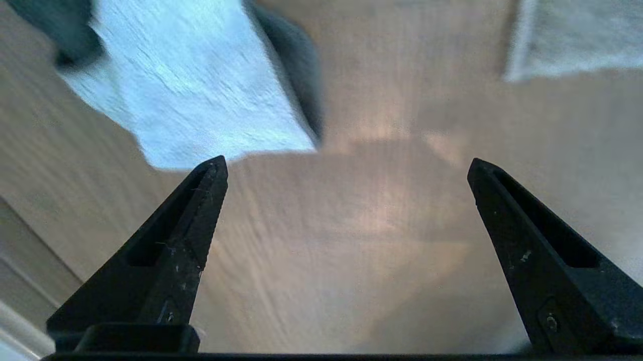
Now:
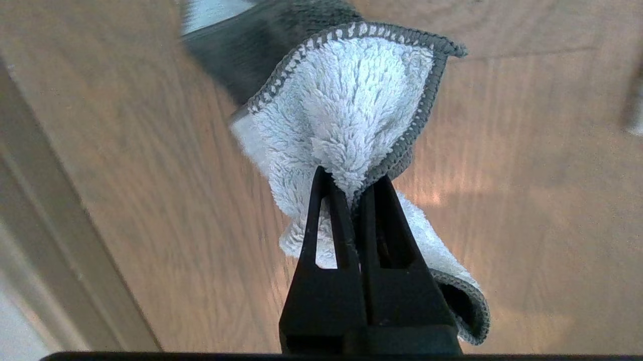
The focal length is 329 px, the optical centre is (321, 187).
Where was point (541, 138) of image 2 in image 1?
[431, 87]
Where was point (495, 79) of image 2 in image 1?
[384, 31]
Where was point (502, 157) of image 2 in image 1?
[398, 106]
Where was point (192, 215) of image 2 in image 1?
[106, 178]
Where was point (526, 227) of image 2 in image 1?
[425, 168]
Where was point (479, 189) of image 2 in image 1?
[382, 136]
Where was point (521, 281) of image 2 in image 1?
[426, 216]
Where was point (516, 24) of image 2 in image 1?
out of view
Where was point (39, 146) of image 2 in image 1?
out of view
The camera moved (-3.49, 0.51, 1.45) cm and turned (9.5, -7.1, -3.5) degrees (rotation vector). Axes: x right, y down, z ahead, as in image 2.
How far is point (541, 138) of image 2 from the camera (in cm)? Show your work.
In image 1: (431, 87)
Lens distortion: small
Without the rotation = (431, 87) rotated by (-9.5, 7.1, 3.5) degrees = (478, 149)
Disparity in x = 478 - 541 = -63 px
Pixels from centre = 478 - 321 = 157 px
Depth = (focal length * move right - pixels from centre * move ahead) / disparity = (329 * (-3.49) - 157 * 1.45) / (-63) = (-1148.21 - 227.65) / (-63) = -1375.86 / (-63) = 21.8 cm
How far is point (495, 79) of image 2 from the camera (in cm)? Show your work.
In image 1: (384, 31)
Lens distortion: small
Without the rotation = (384, 31) rotated by (-9.5, 7.1, 3.5) degrees = (430, 95)
Disparity in x = 430 - 495 = -65 px
Pixels from centre = 430 - 321 = 109 px
Depth = (focal length * move right - pixels from centre * move ahead) / disparity = (329 * (-3.49) - 109 * 1.45) / (-65) = (-1148.21 - 158.05) / (-65) = -1306.26 / (-65) = 20.1 cm
